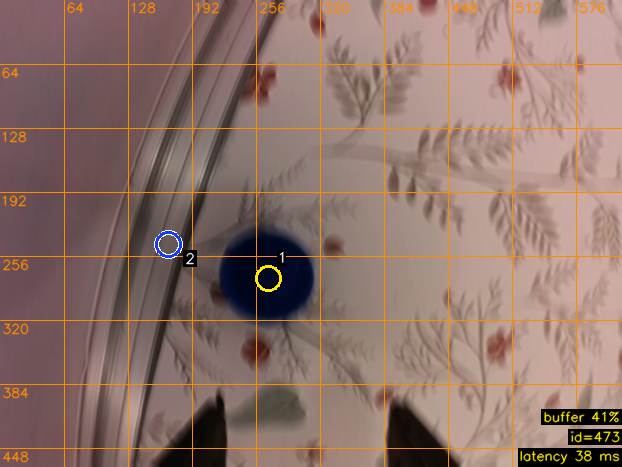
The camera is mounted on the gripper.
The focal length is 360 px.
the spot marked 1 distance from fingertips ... 5 cm
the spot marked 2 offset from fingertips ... left by 5 cm, up by 3 cm, forward by 5 cm
